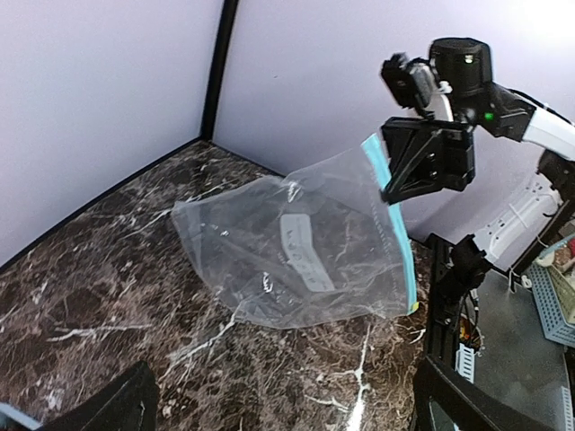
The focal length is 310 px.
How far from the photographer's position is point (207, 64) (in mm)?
754

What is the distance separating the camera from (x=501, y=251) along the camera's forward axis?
477 millimetres

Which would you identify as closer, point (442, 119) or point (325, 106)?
point (442, 119)

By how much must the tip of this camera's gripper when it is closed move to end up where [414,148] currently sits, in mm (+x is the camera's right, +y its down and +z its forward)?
(122, -117, 171)

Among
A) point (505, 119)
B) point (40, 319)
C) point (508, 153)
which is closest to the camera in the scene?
point (505, 119)

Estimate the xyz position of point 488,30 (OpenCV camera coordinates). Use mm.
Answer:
(447, -402, 472)

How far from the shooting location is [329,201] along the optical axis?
0.911 ft

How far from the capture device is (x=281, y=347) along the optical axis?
44.4 cm

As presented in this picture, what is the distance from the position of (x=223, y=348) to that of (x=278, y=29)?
0.71 m

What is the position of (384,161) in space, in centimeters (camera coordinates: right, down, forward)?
(8.9, -4.7, 25.0)

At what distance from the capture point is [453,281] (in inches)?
22.19

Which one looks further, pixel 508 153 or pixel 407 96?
pixel 508 153

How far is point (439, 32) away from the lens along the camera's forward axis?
20.70 inches

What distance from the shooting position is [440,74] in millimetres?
282

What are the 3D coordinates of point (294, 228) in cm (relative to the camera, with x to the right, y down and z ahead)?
(1.4, 1.2, 31.2)

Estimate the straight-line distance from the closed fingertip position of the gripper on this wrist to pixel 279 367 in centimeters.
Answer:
36.5

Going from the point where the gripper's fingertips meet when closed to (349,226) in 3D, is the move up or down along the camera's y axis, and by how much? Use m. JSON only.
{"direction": "up", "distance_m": 0.045}

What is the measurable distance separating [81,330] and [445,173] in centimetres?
51.0

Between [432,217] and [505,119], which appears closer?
[505,119]

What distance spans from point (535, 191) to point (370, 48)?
0.46 metres

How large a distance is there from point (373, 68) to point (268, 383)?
0.67 meters

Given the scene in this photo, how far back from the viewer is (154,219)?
574 millimetres

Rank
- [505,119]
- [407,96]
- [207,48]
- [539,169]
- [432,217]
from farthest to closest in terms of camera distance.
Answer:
[432,217] → [207,48] → [539,169] → [505,119] → [407,96]

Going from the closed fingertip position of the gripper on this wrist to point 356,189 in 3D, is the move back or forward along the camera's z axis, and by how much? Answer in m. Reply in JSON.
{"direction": "forward", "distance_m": 0.169}

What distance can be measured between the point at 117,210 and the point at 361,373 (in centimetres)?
54.3

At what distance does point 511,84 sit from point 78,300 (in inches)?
36.99

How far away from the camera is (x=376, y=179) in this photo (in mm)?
249
